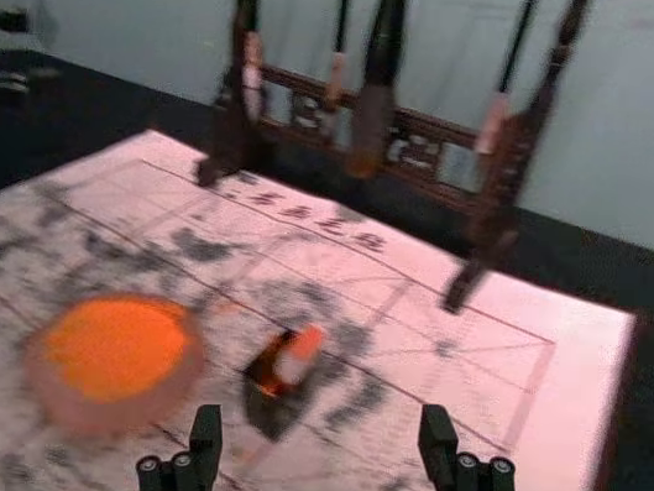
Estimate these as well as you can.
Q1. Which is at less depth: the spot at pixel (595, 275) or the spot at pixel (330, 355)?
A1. Weighing the spot at pixel (595, 275) against the spot at pixel (330, 355) for camera distance, the nearer is the spot at pixel (330, 355).

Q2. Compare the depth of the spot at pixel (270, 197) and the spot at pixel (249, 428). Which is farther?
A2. Given the spot at pixel (270, 197) and the spot at pixel (249, 428), the farther one from the lens is the spot at pixel (270, 197).

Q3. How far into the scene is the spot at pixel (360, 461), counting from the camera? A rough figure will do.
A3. The estimated depth of the spot at pixel (360, 461) from the camera is 9 inches.

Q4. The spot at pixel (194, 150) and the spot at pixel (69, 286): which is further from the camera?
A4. Of the spot at pixel (194, 150) and the spot at pixel (69, 286), the more remote from the camera is the spot at pixel (194, 150).

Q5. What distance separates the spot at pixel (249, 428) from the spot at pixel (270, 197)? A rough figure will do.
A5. The distance separating the spot at pixel (249, 428) and the spot at pixel (270, 197) is roughly 9 inches.

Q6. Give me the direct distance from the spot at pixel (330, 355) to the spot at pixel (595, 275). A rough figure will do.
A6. The spot at pixel (330, 355) and the spot at pixel (595, 275) sit about 9 inches from each other.

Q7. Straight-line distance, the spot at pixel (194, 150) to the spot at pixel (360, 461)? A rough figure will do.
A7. Measured point to point, the spot at pixel (194, 150) and the spot at pixel (360, 461) are 14 inches apart.

